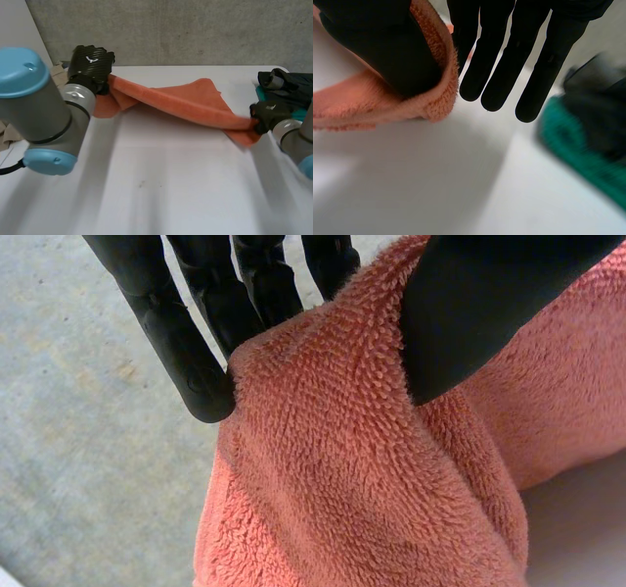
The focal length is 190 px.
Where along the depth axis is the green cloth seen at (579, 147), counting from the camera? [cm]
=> 20.1 cm.
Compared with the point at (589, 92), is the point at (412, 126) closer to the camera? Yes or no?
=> Yes.
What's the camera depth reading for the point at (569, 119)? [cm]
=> 20.8 cm.
